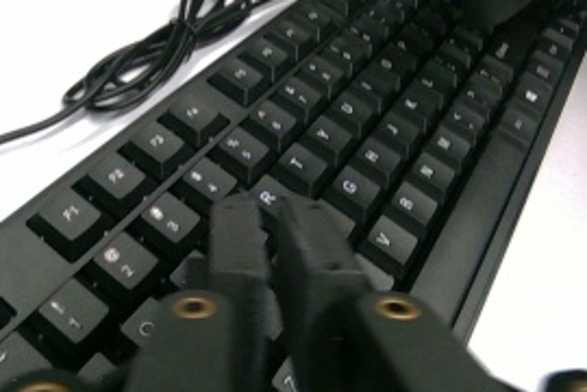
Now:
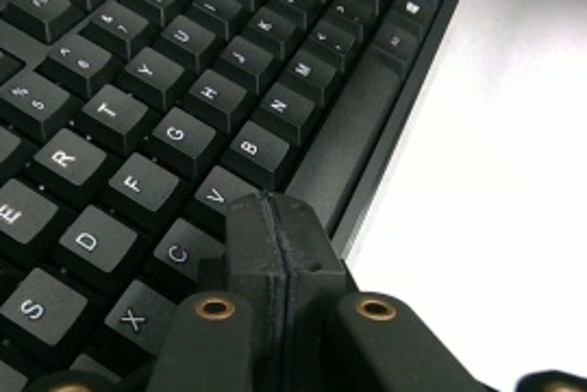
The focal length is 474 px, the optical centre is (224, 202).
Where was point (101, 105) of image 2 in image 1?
[291, 159]
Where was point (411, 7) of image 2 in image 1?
[530, 96]
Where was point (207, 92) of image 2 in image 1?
[370, 155]
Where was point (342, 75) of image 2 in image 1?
[475, 150]
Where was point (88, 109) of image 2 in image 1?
[282, 162]
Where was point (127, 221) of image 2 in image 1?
hidden
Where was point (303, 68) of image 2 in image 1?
[444, 142]
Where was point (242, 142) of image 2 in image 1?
[400, 198]
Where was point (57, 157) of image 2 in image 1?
[264, 196]
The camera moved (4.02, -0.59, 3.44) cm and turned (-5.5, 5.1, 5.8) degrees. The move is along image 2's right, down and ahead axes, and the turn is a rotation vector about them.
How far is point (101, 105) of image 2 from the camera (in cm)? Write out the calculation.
Same point in image 1: (291, 159)
Lens distortion: small
Corrected for the turn = (291, 159) rotated by (5.5, -5.1, -5.8) degrees = (242, 109)
Disparity in x = 242 − 101 = 141 px
Pixels from centre = 242 − 224 = 18 px
Depth = (focal length × move right − pixels from centre × move ahead) / disparity = (474 × 4.02 − 18 × 3.44) / 141 = (1905.48 − 61.92) / 141 = 1843.56 / 141 = 13.1 cm
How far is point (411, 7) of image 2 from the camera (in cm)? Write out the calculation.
Same point in image 1: (530, 96)
Lens distortion: small
Corrected for the turn = (530, 96) rotated by (5.5, -5.1, -5.8) degrees = (467, 26)
Disparity in x = 467 − 411 = 56 px
Pixels from centre = 467 − 224 = 243 px
Depth = (focal length × move right − pixels from centre × move ahead) / disparity = (474 × 4.02 − 243 × 3.44) / 56 = (1905.48 − 835.92) / 56 = 1069.56 / 56 = 19.1 cm
